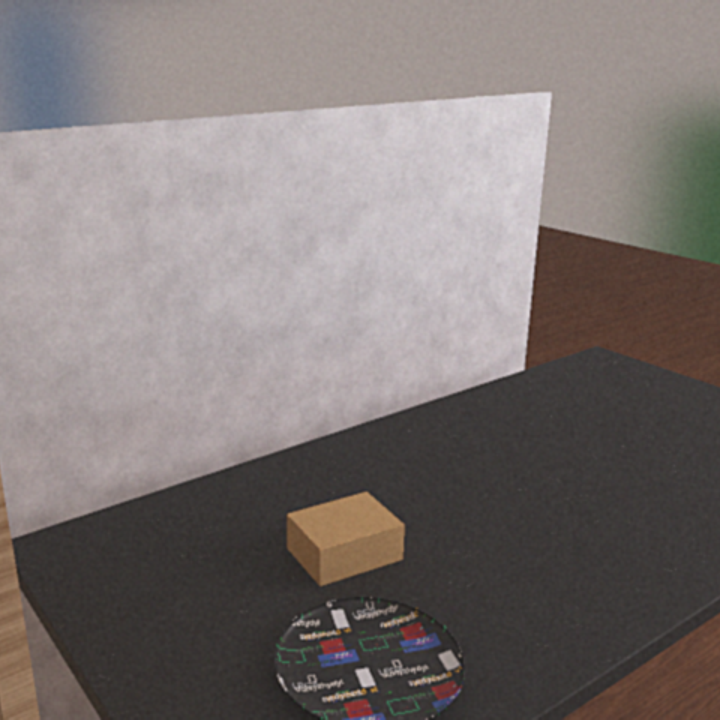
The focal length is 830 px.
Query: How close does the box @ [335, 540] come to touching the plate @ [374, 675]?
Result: 50 mm.
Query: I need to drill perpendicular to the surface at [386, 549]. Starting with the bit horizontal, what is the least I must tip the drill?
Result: 0°.
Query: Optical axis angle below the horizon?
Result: 22°.
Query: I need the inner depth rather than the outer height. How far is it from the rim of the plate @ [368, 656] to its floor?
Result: 14 mm.
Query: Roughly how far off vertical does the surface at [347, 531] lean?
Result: 89°.
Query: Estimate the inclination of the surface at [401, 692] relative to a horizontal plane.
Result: 0°.
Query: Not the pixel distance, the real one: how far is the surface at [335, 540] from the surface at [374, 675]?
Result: 193 mm.
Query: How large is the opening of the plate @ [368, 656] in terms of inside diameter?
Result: 210 mm.
